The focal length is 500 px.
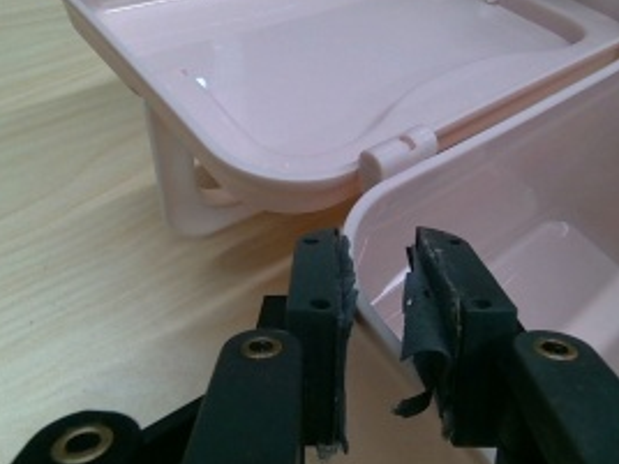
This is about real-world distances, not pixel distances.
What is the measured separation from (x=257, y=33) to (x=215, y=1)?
0.029 metres

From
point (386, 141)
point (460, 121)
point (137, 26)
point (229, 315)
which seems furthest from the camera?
point (229, 315)

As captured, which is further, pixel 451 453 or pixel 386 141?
pixel 386 141

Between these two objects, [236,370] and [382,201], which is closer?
[236,370]

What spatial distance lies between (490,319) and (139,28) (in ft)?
0.624

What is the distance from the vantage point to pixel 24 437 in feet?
0.628

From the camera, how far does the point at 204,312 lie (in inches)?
9.09

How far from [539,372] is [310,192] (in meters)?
0.068

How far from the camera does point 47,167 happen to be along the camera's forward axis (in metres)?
0.266

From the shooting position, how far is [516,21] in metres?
0.242

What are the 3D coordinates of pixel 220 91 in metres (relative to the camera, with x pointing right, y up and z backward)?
(-0.032, 0.051, -0.187)

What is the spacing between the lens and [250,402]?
0.061 meters

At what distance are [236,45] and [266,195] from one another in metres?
0.117

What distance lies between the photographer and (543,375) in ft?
0.206

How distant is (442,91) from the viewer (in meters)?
0.178

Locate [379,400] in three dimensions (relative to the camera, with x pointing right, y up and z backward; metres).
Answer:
(0.014, -0.034, -0.098)

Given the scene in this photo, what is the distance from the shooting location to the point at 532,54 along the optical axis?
0.202m

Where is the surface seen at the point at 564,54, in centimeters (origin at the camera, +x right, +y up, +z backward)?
(10.5, 7.3, -20.3)

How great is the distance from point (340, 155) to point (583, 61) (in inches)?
5.05

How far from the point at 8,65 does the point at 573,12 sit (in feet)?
1.020

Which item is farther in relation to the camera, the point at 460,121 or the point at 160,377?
the point at 160,377

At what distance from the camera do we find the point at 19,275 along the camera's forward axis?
0.752 ft

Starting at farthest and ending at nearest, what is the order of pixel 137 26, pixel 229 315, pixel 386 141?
pixel 229 315, pixel 137 26, pixel 386 141
